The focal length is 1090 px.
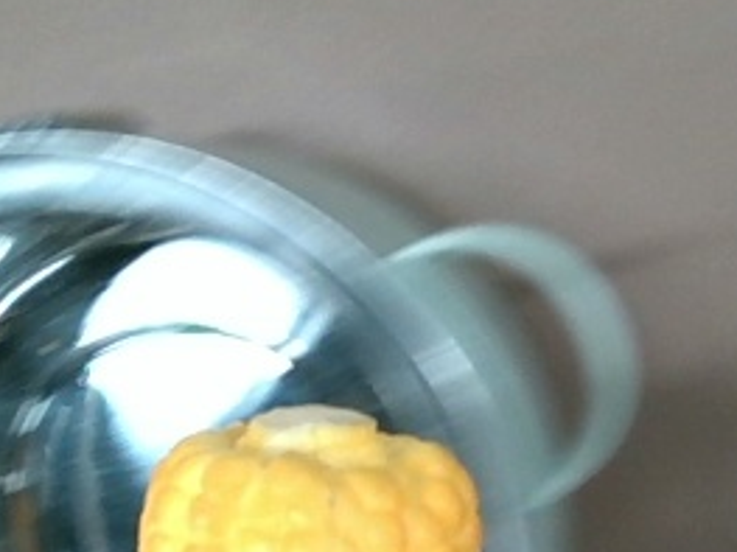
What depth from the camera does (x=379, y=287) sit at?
0.271 meters

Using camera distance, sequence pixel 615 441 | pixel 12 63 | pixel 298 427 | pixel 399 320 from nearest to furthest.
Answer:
pixel 298 427, pixel 399 320, pixel 615 441, pixel 12 63

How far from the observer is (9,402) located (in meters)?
0.378

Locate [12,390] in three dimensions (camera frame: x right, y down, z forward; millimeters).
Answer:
(-124, 40, 378)

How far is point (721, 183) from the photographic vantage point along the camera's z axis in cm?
36.7

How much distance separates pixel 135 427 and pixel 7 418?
0.044m

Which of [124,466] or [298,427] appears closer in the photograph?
[298,427]

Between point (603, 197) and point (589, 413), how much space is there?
0.076 metres

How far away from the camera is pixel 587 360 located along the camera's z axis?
0.379 meters

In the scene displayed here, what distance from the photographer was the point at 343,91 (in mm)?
391

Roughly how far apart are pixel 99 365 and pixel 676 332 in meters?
0.203

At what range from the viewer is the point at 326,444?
14.6cm

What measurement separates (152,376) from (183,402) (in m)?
0.014

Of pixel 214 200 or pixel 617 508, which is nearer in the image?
pixel 214 200

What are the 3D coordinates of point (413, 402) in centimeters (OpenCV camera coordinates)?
(1.1, 3.2, 27.6)

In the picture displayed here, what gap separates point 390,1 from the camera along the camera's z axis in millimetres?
386

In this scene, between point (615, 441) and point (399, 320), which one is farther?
point (615, 441)

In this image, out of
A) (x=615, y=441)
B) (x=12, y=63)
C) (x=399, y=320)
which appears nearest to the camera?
(x=399, y=320)

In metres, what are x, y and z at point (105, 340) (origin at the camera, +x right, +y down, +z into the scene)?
(-0.093, 0.023, 0.382)

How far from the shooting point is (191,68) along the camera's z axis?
15.82 inches

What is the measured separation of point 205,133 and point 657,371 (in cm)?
18.3

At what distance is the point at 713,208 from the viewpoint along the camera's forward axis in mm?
368

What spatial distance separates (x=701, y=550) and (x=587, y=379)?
72 millimetres
